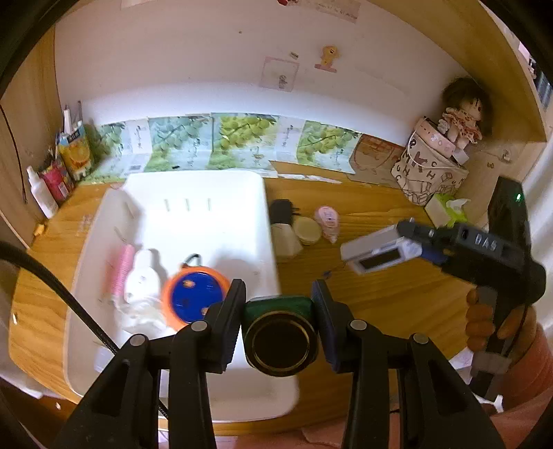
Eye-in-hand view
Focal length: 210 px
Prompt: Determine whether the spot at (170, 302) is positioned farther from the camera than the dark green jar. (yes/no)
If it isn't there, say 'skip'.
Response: yes

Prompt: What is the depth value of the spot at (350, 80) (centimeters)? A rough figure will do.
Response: 36 cm

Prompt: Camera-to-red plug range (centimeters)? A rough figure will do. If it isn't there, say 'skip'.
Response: skip

